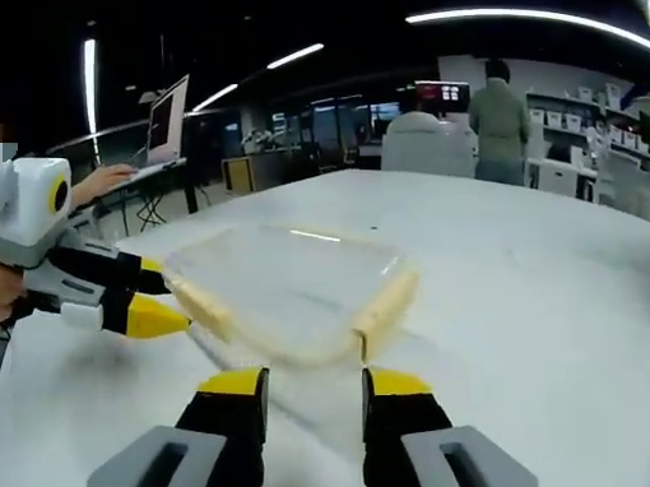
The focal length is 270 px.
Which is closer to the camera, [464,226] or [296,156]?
[464,226]

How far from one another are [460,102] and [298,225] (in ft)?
9.951

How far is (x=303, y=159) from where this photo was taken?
5.121 meters

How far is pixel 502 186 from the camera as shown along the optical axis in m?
0.717

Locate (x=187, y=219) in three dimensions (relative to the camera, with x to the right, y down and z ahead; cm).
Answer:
(-34.8, -6.2, 62.4)

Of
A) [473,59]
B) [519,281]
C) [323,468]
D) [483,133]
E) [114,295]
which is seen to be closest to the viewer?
[323,468]

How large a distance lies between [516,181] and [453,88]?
140.7cm

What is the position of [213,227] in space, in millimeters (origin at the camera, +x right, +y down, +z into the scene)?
(-232, -34, 529)

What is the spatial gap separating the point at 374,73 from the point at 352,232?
17.139ft

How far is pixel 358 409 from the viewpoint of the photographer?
5.52 inches

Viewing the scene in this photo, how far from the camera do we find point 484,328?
0.189 meters

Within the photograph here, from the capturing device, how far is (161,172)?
0.582 m

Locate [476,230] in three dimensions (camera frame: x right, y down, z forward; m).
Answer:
(0.246, -0.023, 0.389)

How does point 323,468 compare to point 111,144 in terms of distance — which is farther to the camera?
point 111,144

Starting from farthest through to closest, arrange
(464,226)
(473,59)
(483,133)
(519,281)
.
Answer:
(473,59) → (483,133) → (464,226) → (519,281)

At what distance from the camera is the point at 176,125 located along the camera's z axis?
60.9cm

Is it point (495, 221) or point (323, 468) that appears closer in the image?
point (323, 468)

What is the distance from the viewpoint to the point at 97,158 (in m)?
3.635

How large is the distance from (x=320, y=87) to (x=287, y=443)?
221.11 inches

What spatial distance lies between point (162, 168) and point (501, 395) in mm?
753

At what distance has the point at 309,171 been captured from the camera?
5.111 m

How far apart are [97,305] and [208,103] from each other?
19.236 ft

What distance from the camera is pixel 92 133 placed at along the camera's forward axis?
3.413 m
